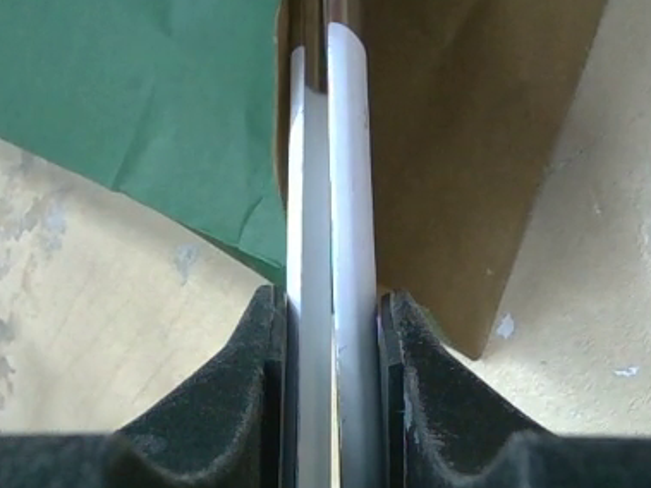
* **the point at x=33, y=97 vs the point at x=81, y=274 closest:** the point at x=33, y=97
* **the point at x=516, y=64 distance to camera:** 8.9 inches
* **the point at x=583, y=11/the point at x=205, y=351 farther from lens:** the point at x=205, y=351
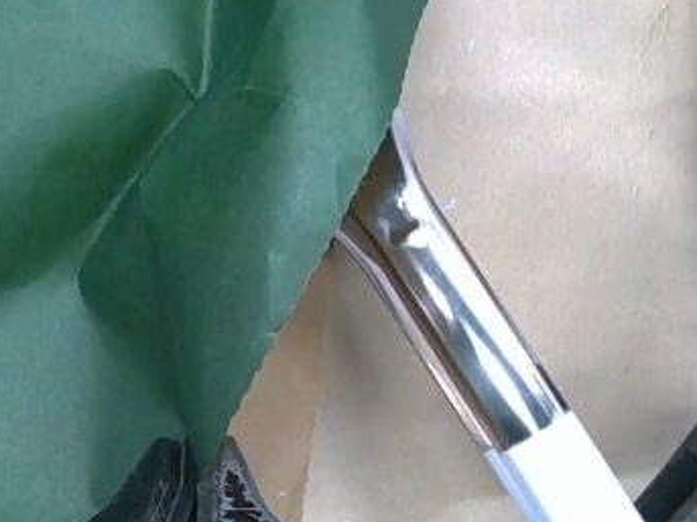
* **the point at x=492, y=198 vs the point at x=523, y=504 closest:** the point at x=523, y=504
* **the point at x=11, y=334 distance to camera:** 9.1 inches
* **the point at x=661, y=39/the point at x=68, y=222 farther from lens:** the point at x=661, y=39
